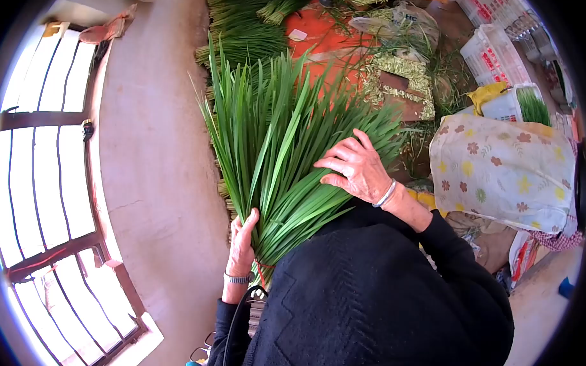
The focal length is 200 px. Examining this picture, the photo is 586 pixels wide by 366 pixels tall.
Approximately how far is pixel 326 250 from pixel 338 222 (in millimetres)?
116

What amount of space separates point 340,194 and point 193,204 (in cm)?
89.2

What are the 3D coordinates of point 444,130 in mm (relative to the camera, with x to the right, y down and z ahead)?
(739, -258, 720)

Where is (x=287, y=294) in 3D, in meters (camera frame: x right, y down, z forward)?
(-0.006, 0.141, 0.219)

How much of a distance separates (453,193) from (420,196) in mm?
213

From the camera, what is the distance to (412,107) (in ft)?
3.163

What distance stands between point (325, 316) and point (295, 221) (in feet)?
0.696

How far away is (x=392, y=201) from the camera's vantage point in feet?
0.987

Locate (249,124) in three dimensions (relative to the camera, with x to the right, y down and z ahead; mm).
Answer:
(-76, -103, 327)

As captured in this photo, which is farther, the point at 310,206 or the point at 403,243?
the point at 310,206

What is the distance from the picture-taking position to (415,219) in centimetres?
29.2

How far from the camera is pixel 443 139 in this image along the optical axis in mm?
711

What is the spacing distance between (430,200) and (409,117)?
50.4 cm

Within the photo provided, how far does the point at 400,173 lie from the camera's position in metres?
1.183

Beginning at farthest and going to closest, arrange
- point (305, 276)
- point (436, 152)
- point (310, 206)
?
point (436, 152) → point (310, 206) → point (305, 276)

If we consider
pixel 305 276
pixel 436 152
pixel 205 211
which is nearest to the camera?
pixel 305 276

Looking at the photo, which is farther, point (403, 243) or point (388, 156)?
point (388, 156)

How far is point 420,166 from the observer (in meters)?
1.156

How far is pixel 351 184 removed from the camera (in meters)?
0.320

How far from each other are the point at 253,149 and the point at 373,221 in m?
0.264

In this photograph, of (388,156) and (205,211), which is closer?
(388,156)

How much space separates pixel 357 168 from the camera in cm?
30.5

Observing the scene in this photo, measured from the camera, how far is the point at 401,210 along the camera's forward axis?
0.299 m
